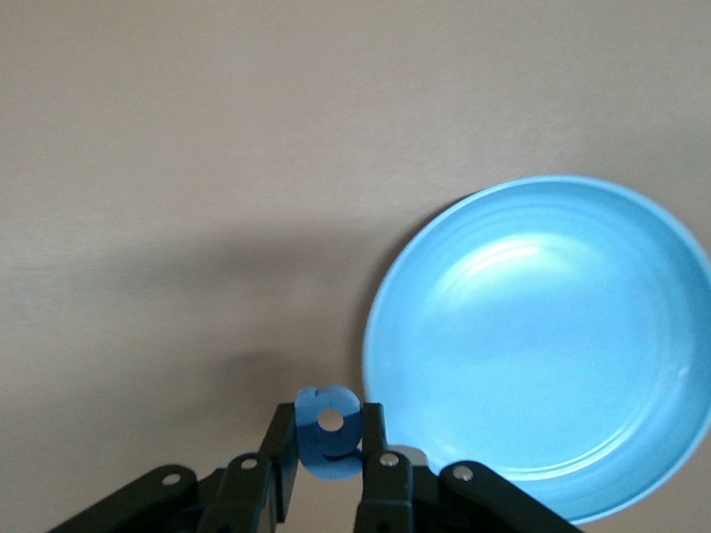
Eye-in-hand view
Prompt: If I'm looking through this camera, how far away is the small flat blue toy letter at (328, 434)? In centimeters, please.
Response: Approximately 14.9 centimeters.

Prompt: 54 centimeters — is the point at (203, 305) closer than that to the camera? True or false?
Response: True.

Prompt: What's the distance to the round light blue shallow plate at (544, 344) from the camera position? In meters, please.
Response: I'd say 0.251 meters.

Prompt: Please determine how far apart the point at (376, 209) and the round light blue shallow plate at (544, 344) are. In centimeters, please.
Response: Estimated: 12.7 centimeters.

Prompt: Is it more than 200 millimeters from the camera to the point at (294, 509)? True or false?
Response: True.

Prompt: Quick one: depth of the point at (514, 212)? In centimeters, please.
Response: Depth: 23.8 centimeters.

